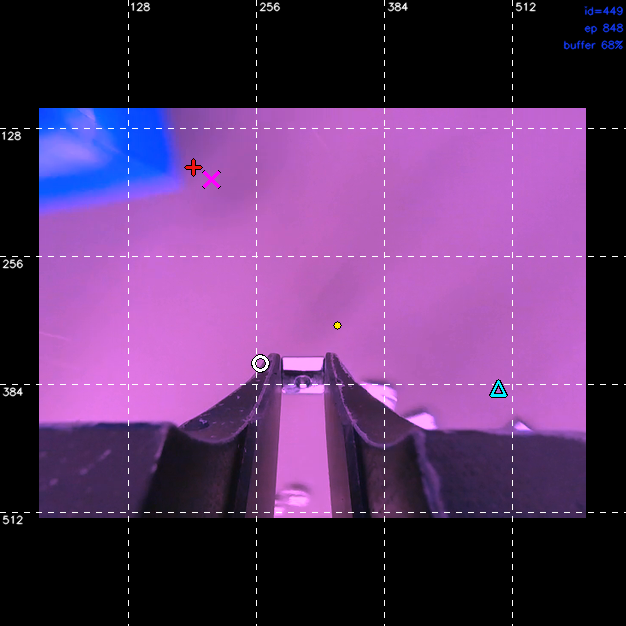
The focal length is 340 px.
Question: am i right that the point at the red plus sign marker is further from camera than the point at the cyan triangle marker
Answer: nope

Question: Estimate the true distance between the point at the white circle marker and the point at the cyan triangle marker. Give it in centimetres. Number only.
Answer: 16.4

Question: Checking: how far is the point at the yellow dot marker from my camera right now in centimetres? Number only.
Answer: 21.7

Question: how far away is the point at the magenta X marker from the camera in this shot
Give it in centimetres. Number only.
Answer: 19.7

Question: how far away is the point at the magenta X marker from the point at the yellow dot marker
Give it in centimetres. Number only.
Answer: 11.7

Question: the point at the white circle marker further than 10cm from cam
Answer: yep

